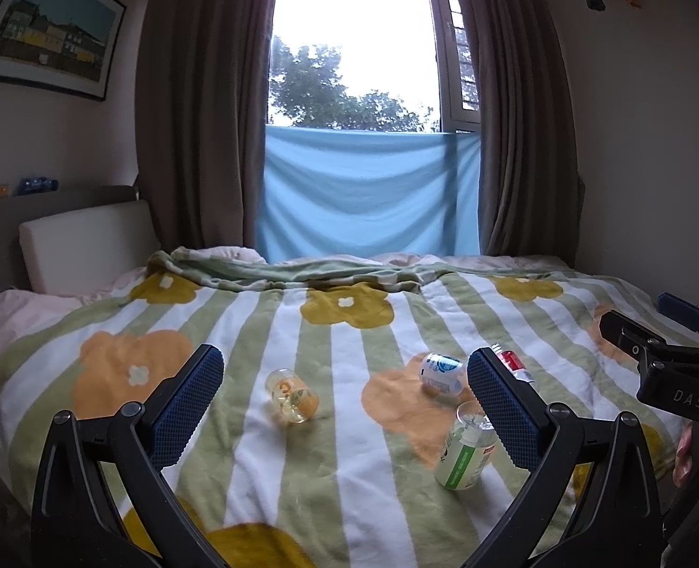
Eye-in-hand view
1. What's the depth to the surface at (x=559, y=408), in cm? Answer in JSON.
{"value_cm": 6.5}
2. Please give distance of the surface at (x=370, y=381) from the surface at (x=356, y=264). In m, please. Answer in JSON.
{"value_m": 0.496}
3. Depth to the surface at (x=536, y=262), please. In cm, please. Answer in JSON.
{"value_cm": 112.0}
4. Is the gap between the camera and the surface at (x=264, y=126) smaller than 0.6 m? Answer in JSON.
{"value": false}
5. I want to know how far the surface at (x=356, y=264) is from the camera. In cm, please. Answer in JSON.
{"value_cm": 94.1}
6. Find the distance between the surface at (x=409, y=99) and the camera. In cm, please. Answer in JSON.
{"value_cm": 121.3}
